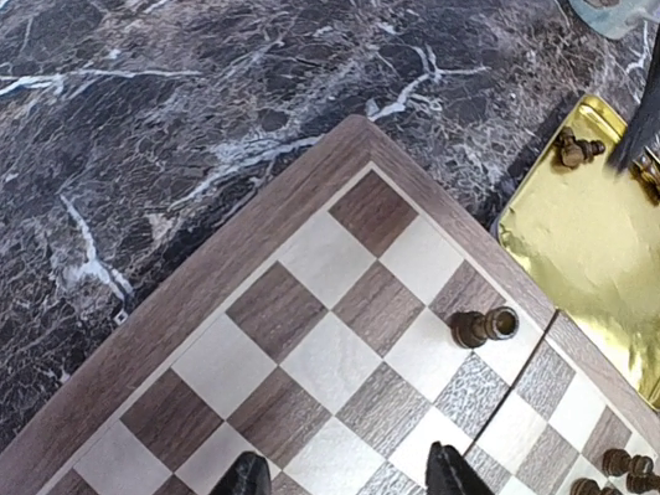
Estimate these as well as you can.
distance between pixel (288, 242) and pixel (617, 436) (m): 0.202
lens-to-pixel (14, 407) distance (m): 0.162
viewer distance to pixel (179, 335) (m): 0.157
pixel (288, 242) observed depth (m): 0.176
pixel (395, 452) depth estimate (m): 0.161
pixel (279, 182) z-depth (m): 0.182
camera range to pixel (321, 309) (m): 0.171
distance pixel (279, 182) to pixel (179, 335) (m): 0.077
